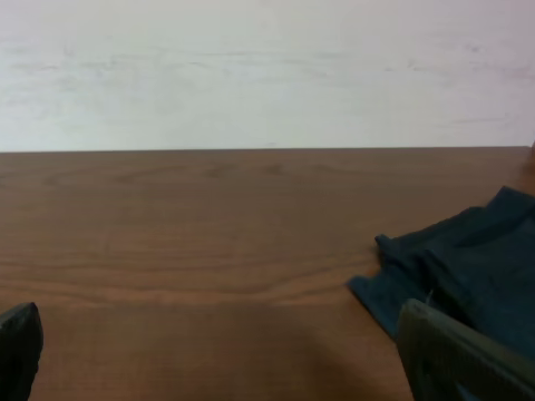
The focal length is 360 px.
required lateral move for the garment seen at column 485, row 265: right
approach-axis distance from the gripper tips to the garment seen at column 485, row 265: 0.207 m
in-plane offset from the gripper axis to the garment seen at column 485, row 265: 0.248 m right, then 0.123 m down
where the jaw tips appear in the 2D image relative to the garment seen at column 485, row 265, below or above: below
